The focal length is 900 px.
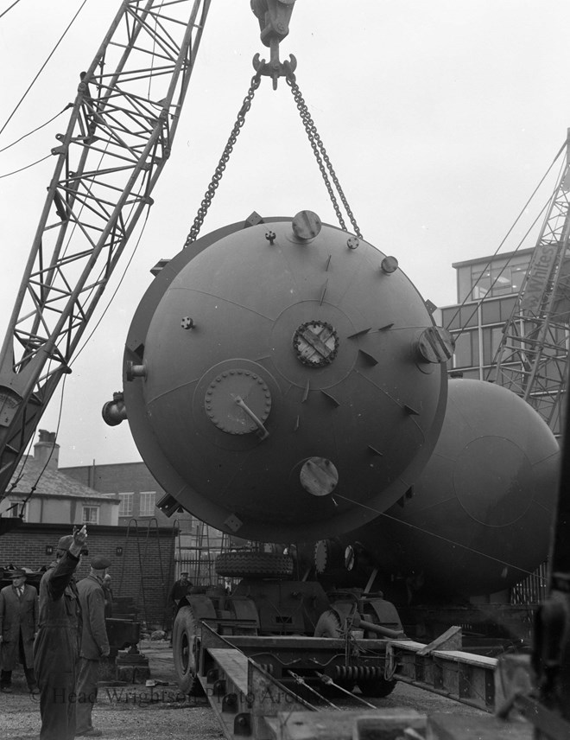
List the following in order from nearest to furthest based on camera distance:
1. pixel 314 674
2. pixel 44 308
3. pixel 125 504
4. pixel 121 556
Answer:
pixel 314 674
pixel 44 308
pixel 121 556
pixel 125 504

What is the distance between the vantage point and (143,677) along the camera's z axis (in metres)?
11.5

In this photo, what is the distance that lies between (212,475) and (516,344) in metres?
33.7

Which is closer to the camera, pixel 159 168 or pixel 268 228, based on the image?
pixel 268 228

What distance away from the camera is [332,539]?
1085 cm

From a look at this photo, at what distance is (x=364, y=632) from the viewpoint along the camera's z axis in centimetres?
783

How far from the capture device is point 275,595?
8.70 m

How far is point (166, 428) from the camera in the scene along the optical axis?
8211mm

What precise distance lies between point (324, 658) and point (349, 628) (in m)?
0.35

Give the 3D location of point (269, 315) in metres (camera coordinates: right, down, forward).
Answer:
(-0.14, -0.47, 7.76)

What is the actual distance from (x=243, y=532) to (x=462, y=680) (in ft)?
10.3

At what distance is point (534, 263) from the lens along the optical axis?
3684 cm

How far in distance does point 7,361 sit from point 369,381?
407 inches

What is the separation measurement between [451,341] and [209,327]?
2.19m

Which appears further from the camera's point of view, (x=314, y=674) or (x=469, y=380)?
(x=469, y=380)

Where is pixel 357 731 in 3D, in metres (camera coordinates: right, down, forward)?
(0.19, 0.96, 2.39)

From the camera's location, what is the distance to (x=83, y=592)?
28.2 ft

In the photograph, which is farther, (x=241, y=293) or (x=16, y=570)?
(x=16, y=570)

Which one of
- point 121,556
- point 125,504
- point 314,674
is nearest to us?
point 314,674

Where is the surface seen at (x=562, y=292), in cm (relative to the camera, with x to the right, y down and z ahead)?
(1124, -313, 3647)

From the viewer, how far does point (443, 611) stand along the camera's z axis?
35.5ft

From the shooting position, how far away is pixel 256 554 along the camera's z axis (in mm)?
8938

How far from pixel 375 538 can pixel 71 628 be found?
180 inches
